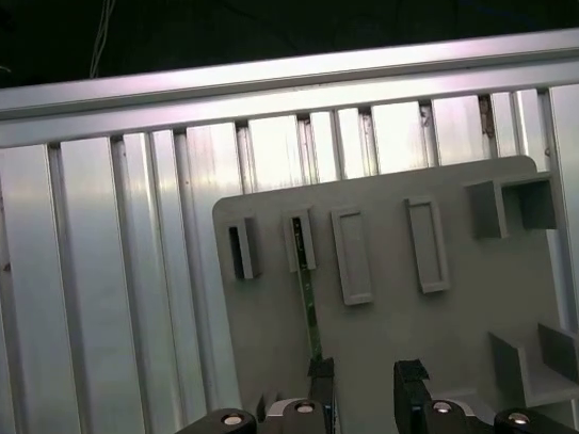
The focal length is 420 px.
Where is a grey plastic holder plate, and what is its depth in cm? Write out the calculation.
Location: (485, 285)
Edge pixels: (232, 342), (555, 296)
Span in the image = √((555 − 232)² + (342 − 296)²) = 326 px
Real span ≈ 20.6 cm
Depth = focal length × real span / span in the image = 420 × 20.6 / 326 = 26.5 cm
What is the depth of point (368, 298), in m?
0.252
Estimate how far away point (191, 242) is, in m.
0.270
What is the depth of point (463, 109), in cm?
27.5
